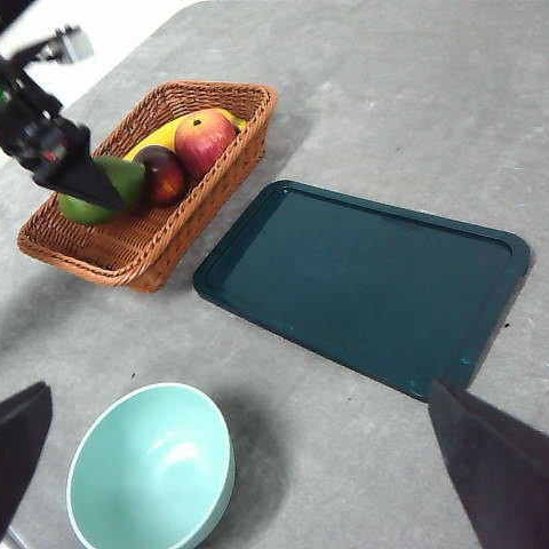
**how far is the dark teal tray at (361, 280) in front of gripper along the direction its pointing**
310 mm

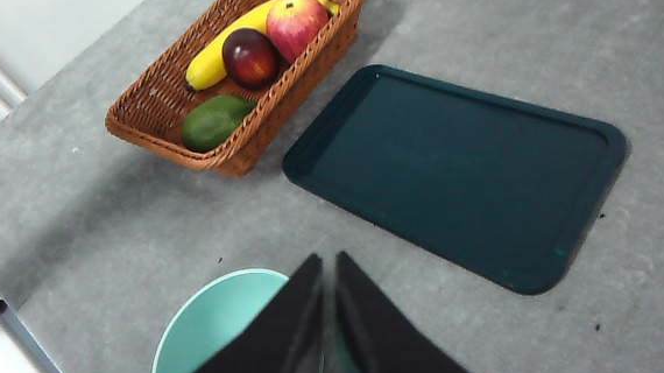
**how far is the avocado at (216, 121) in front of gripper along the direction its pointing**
376 mm

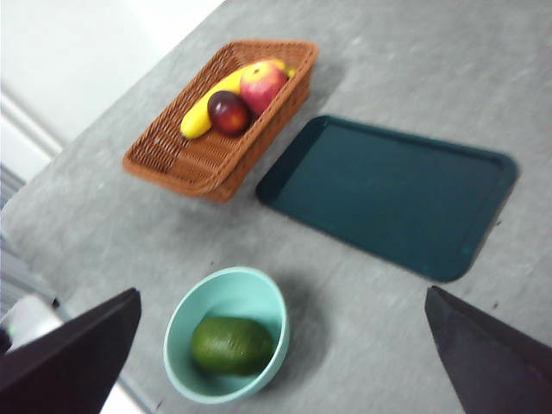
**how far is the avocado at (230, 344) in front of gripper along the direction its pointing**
171 mm

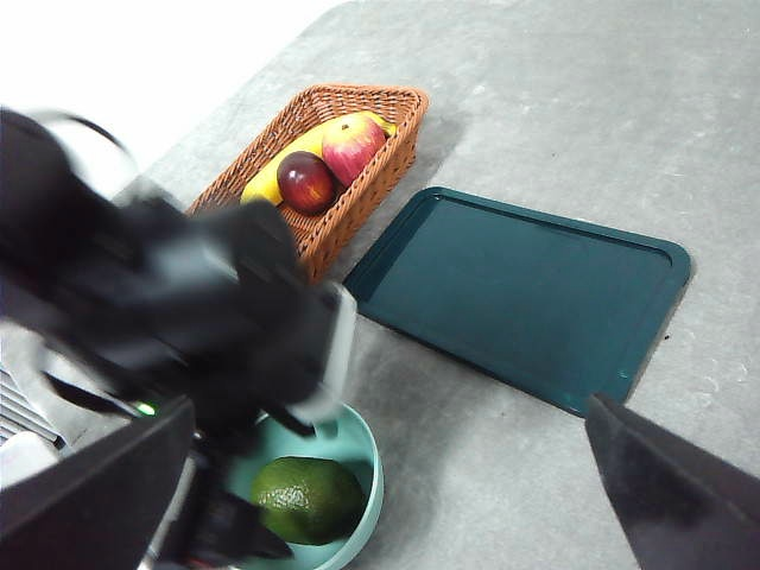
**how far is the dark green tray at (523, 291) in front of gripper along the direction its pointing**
307 mm

